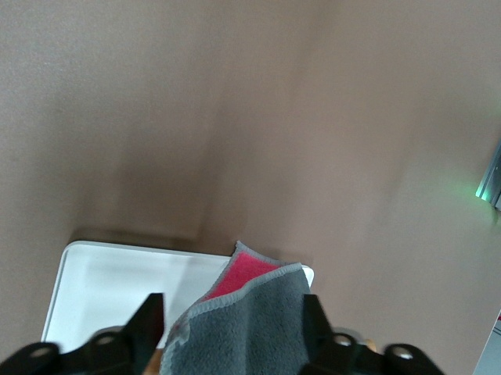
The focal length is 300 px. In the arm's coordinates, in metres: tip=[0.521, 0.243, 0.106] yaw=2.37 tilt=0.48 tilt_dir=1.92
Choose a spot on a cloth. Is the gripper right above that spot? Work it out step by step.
Cloth: pixel (243, 330)
Going straight down, the gripper lands at: (229, 298)
Error right in the picture ≈ 0.005 m
Error up in the picture ≈ -0.018 m
Picture right, in the arm's axes = (cos(yaw), sin(yaw)) = (cos(2.37), sin(2.37)) = (-0.717, 0.697)
Picture up, in the arm's axes = (-sin(yaw), cos(yaw)) = (-0.697, -0.717)
Move = error right · picture right + error up · picture up = 0.005 · (-0.717, 0.697) + (-0.018) · (-0.697, -0.717) = (0.009, 0.016) m
New position = tip + move = (0.521, 0.243) + (0.009, 0.016) = (0.530, 0.259) m
Distance to move = √(0.009² + 0.016²) = 0.018 m
Lined up (within 0.02 m)? 0.018 < 0.02, so yes
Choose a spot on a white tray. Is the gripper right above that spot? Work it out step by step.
White tray: pixel (105, 280)
Going straight down, the gripper lands at: (229, 298)
Error right in the picture ≈ -0.068 m
Error up in the picture ≈ -0.031 m, ignoring height (the point only appears above the landing spot because of the viewpoint)
Picture right, in the arm's axes = (cos(yaw), sin(yaw)) = (cos(2.37), sin(2.37)) = (-0.717, 0.697)
Picture up, in the arm's axes = (-sin(yaw), cos(yaw)) = (-0.697, -0.717)
Move = error right · picture right + error up · picture up = -0.068 · (-0.717, 0.697) + (-0.031) · (-0.697, -0.717) = (0.070, -0.025) m
New position = tip + move = (0.521, 0.243) + (0.070, -0.025) = (0.591, 0.218) m
Distance to move = √(0.070² + (-0.025)²) = 0.074 m
Lined up (within 0.02 m)? 0.074 ≥ 0.02, so no
